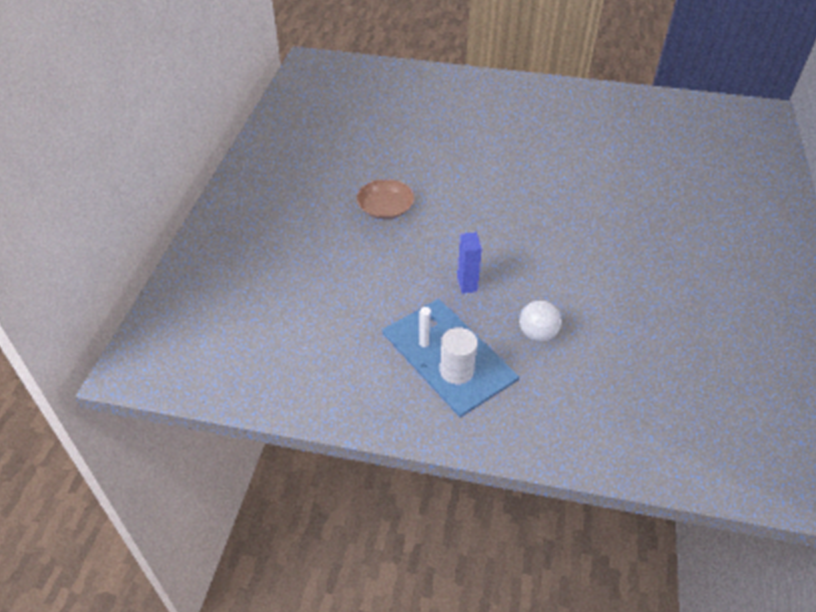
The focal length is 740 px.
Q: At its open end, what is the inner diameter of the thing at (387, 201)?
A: 92 mm
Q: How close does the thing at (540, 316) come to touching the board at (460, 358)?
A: 50 mm
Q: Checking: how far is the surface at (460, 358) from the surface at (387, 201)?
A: 397 mm
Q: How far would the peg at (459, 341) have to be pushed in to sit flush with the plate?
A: 62 mm
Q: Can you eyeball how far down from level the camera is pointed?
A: 48 degrees
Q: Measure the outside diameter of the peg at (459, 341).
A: 45 mm
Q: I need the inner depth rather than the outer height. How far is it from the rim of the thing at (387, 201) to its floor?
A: 16 mm
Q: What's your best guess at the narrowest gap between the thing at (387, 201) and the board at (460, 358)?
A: 185 mm
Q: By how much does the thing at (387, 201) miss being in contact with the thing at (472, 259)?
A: 154 mm
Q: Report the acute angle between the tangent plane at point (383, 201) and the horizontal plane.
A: 1 degree
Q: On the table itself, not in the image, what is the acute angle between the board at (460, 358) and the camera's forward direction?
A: 37 degrees
